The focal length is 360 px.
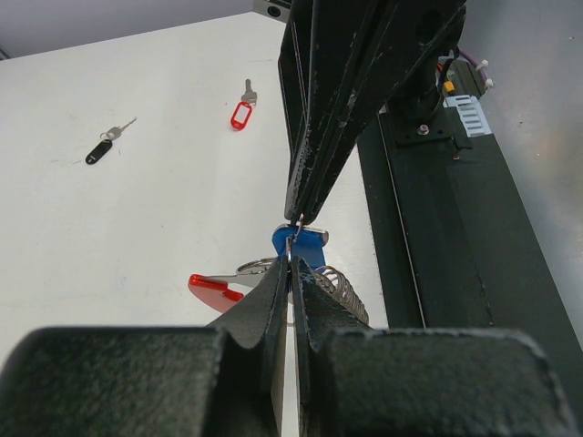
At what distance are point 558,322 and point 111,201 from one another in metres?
0.54

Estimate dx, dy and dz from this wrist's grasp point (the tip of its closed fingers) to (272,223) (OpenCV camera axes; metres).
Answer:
(-0.023, -0.018, 0.283)

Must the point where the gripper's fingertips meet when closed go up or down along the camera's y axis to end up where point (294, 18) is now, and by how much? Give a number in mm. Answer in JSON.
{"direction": "up", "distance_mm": 101}

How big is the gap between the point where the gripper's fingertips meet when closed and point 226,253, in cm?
28.5

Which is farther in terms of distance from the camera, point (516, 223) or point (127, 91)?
point (127, 91)

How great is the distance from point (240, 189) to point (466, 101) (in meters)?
0.32

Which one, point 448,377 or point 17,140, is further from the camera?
point 17,140

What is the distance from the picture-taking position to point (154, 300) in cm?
41.0

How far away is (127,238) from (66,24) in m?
0.52

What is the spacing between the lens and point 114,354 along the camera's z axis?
3.3 cm

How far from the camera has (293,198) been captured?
142mm

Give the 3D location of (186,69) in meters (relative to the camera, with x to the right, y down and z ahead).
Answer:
(-0.178, -0.257, 0.591)

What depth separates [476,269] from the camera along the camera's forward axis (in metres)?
0.37

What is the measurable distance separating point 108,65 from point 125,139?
0.20 metres

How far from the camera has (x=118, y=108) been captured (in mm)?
573

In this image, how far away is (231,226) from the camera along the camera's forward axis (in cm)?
44.0

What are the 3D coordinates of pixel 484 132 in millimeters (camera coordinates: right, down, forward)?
(238, -114, 442)

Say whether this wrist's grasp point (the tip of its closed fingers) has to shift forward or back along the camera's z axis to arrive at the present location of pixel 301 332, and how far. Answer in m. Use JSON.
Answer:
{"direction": "back", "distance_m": 0.075}

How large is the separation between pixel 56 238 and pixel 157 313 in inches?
7.68

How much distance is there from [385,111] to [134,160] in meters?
0.36

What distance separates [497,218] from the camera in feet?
1.27

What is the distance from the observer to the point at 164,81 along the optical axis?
586 millimetres

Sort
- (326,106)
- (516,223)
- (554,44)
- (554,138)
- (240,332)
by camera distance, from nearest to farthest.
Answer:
(240,332) → (326,106) → (516,223) → (554,138) → (554,44)

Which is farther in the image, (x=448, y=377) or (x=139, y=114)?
(x=139, y=114)

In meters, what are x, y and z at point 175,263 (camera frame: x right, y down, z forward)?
(-0.141, 0.047, 0.428)

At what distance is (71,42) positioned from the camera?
716 millimetres

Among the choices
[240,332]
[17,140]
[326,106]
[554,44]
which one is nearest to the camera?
[240,332]
